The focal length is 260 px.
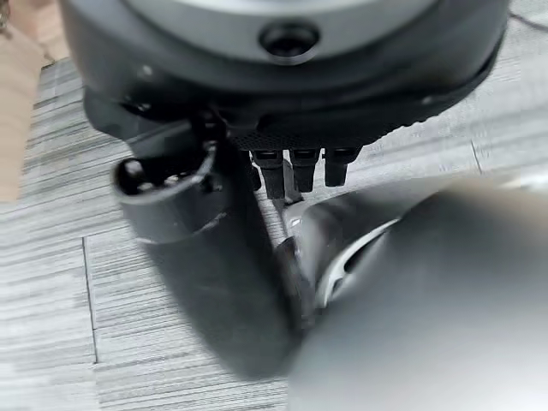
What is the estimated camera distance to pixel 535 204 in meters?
0.087

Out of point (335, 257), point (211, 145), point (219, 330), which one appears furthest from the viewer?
point (335, 257)

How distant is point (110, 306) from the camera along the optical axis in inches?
23.42

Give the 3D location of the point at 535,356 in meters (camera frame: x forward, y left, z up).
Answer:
(0.064, -0.066, -0.036)

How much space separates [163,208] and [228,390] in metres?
0.612

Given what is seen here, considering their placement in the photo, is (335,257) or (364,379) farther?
(335,257)

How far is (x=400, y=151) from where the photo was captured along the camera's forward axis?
52.4cm

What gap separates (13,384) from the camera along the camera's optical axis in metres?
0.621

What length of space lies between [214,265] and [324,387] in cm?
6.1

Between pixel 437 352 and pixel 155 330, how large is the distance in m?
0.624

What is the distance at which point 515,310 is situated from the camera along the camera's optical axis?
7.1cm

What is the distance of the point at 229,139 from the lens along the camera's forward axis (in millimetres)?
61

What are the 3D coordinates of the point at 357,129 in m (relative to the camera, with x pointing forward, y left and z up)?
(0.065, -0.021, 0.021)

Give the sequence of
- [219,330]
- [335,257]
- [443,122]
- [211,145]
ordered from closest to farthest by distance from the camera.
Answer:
1. [211,145]
2. [219,330]
3. [335,257]
4. [443,122]

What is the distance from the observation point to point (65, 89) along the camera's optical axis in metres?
0.668

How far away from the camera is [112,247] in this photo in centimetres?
60.7

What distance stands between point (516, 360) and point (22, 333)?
0.911 meters

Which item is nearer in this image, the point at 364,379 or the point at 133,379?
the point at 364,379

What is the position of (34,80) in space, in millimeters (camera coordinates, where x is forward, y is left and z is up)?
(653, 603, 340)

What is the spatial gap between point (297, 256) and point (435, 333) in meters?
0.059

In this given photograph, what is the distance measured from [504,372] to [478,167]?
0.559 metres

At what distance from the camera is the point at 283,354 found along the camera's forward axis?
0.308 feet

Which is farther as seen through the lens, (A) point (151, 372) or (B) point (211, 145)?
(A) point (151, 372)
